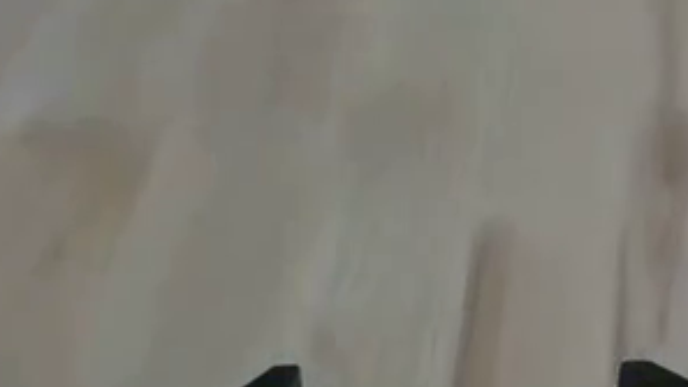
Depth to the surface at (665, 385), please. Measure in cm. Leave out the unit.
9.0
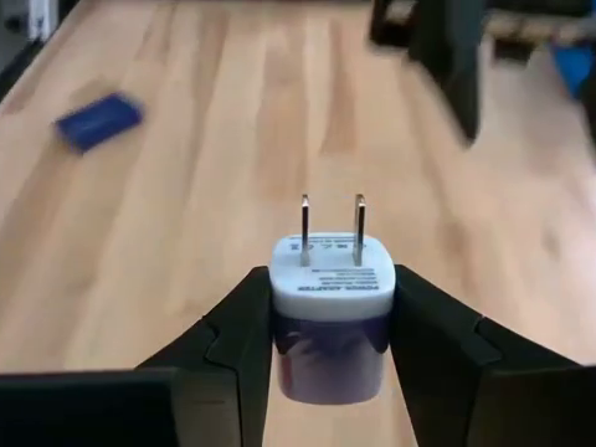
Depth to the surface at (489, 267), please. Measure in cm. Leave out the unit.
27.1
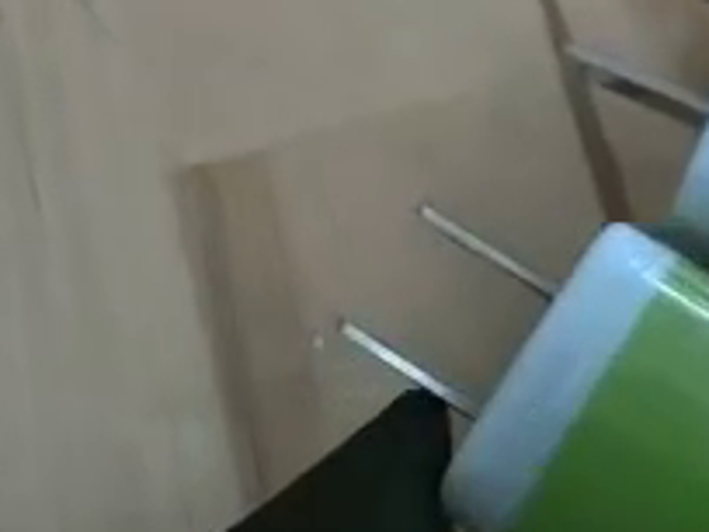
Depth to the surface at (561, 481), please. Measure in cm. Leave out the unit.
8.6
